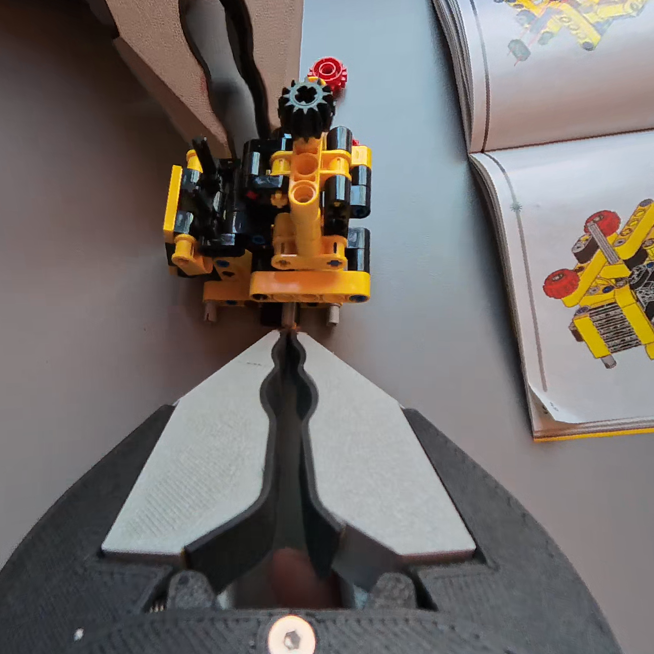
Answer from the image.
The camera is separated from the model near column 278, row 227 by 123 millimetres.
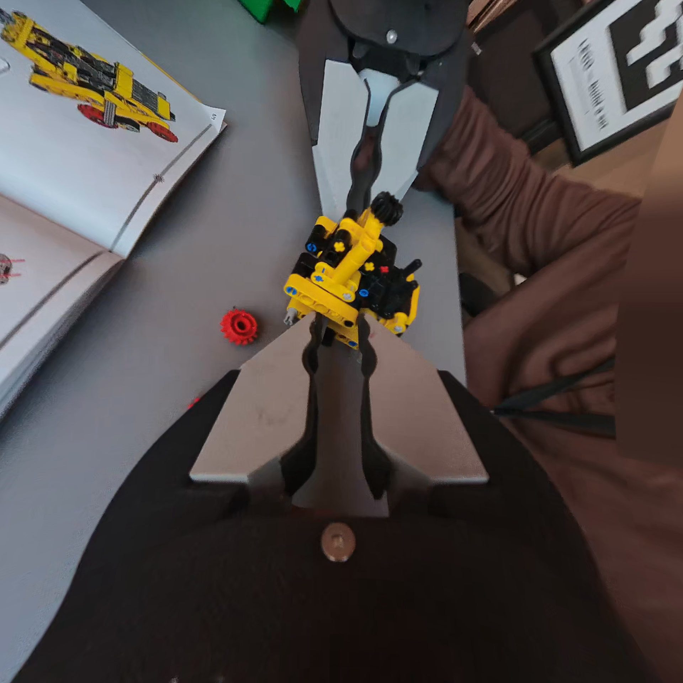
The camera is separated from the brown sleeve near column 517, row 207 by 378 millimetres.
